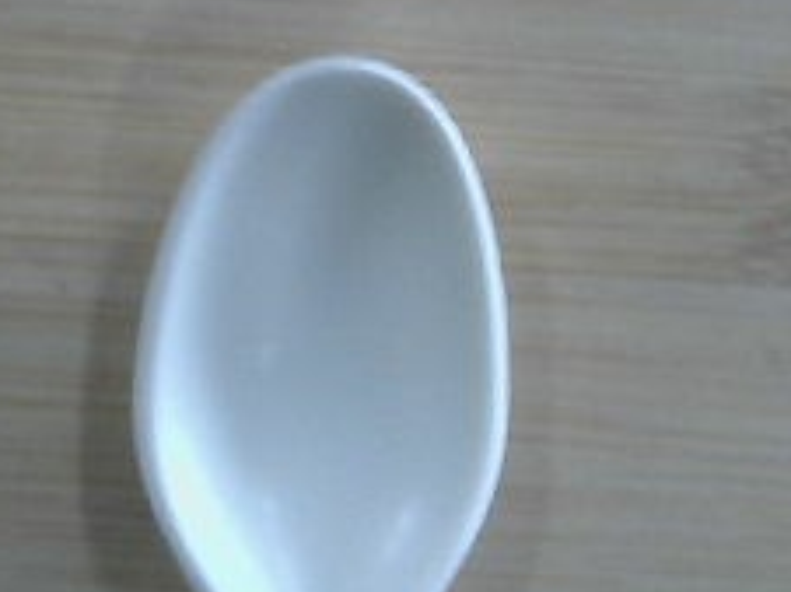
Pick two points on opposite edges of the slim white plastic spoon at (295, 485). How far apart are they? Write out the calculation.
True size ≈ 3.1 cm
Endpoints: (148, 485), (491, 485)
Size in pixels = 491 - 148 = 343 px
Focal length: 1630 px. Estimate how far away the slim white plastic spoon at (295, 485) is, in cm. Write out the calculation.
Distance from the camera = focal length · true size / size in pixels = 1630 · 3.1 / 343 = 14.7 cm
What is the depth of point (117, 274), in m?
0.154
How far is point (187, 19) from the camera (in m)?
0.154
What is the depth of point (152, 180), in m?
0.154
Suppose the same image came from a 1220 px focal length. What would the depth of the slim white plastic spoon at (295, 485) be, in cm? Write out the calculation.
Distance from the camera = focal length · true size / size in pixels = 1220 · 3.1 / 343 = 11.0 cm
